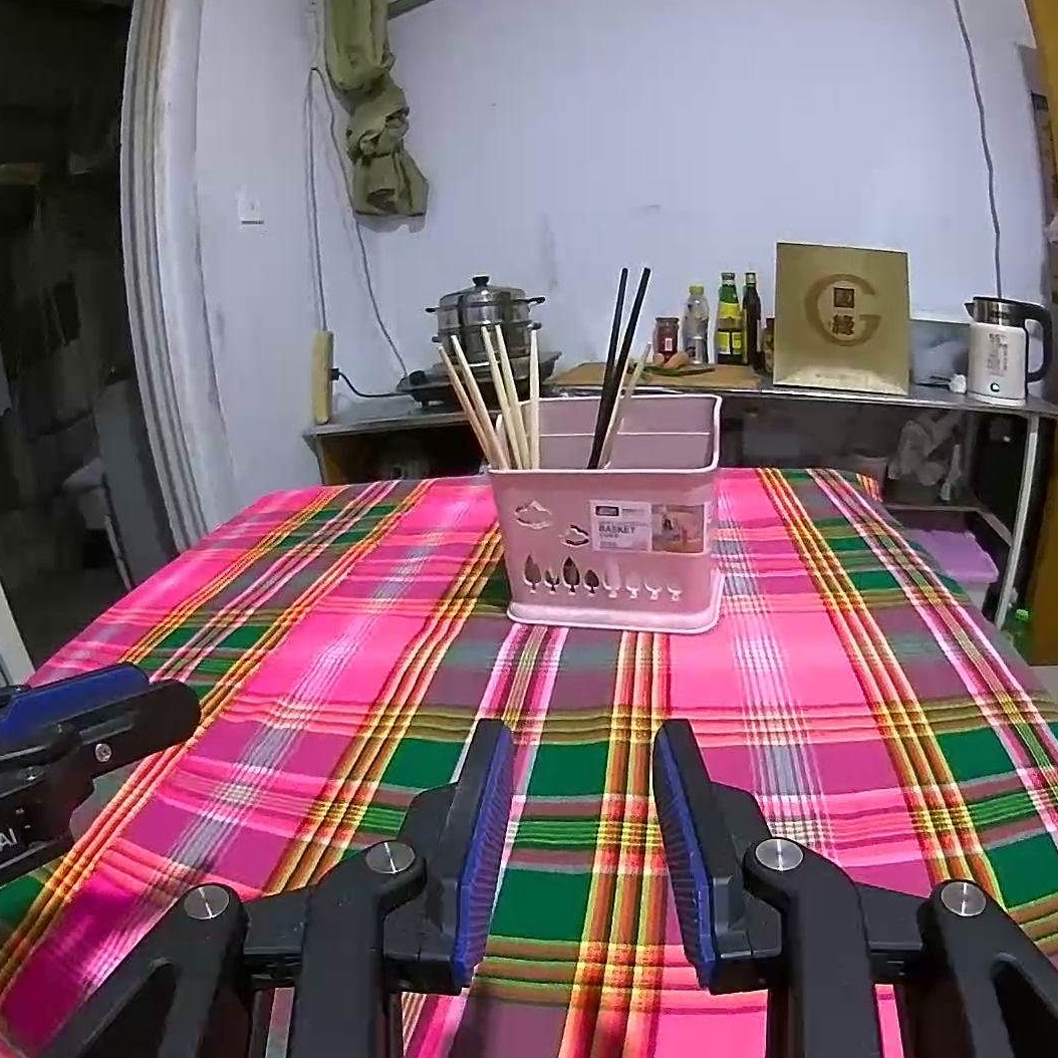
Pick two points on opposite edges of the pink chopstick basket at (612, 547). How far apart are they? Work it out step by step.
Physical span ≈ 14.0 cm
Opposite edges: (498, 515), (715, 513)
Span in pixels = √((715 − 498)² + (515 − 513)²) = 217 px
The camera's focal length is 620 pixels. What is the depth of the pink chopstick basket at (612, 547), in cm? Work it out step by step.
Distance from the camera = focal length × physical span / span in pixels = 620 × 14.0 / 217 = 40.0 cm
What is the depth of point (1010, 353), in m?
1.016
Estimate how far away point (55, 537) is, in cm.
225.1
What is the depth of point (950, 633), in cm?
35.9
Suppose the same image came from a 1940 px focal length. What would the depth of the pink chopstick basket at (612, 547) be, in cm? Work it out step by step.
Distance from the camera = focal length × physical span / span in pixels = 1940 × 14.0 / 217 = 125.2 cm
